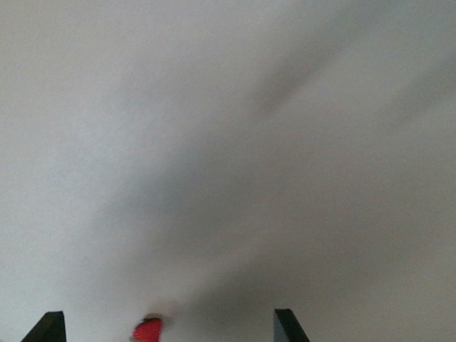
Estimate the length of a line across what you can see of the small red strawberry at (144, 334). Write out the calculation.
Physical span ≈ 2.8 cm
Edges: (133, 332), (159, 337)
Span in pixels = √((159 - 133)² + (337 - 332)²) = 26 px
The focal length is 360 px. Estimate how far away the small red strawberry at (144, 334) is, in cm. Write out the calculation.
Distance = focal length · physical span / span in pixels = 360 · 2.8 / 26 = 38.8 cm
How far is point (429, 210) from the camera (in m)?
0.260
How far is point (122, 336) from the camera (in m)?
0.398
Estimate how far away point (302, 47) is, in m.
0.226
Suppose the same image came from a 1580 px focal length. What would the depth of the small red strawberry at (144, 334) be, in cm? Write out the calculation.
Distance = focal length · physical span / span in pixels = 1580 · 2.8 / 26 = 170.2 cm
